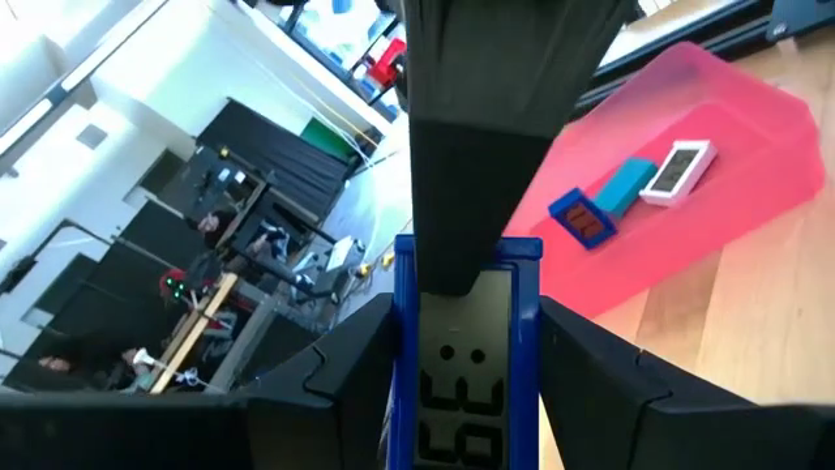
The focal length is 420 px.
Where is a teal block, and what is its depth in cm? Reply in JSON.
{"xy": [624, 186], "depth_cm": 40.9}
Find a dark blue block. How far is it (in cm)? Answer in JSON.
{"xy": [582, 218], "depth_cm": 39.8}
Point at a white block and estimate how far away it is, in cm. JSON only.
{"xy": [679, 170], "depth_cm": 36.8}
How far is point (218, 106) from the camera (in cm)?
454.0
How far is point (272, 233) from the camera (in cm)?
367.1
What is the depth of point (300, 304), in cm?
344.3
